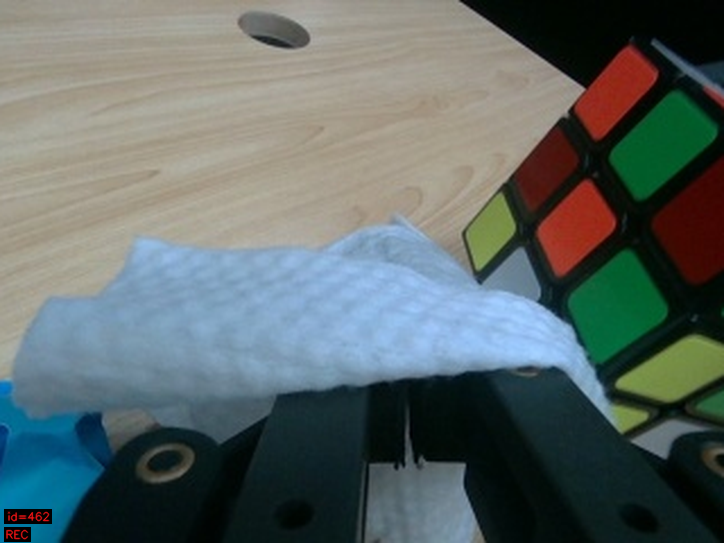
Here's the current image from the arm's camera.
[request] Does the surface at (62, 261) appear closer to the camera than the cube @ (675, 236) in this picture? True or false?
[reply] False.
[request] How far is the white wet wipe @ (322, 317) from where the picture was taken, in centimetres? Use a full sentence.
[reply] In this image, the depth of the white wet wipe @ (322, 317) is roughly 7.8 cm.
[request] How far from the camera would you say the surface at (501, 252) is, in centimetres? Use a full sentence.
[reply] In camera coordinates, the surface at (501, 252) has a depth of 11.0 cm.
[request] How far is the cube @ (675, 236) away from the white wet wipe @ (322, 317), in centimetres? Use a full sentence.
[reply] As the crow flies, the cube @ (675, 236) to the white wet wipe @ (322, 317) is 5.5 cm.
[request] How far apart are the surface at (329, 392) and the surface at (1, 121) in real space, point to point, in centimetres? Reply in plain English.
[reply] Straight-line distance, the surface at (329, 392) to the surface at (1, 121): 22.0 cm.
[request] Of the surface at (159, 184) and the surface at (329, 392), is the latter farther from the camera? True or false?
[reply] False.
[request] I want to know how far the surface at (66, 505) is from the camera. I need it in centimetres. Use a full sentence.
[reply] The surface at (66, 505) sits 7.8 cm from the camera.
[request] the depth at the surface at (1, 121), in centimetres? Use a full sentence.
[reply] The range from the camera to the surface at (1, 121) is 20.7 cm.
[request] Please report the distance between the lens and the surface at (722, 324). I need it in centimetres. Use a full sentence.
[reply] The surface at (722, 324) is at a depth of 6.9 cm.
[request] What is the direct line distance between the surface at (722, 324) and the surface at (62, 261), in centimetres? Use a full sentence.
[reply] The real-world distance between the surface at (722, 324) and the surface at (62, 261) is approximately 19.0 cm.
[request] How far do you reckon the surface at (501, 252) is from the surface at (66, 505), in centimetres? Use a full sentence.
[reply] The estimated distance from the surface at (66, 505) to the surface at (501, 252) is 9.5 cm.
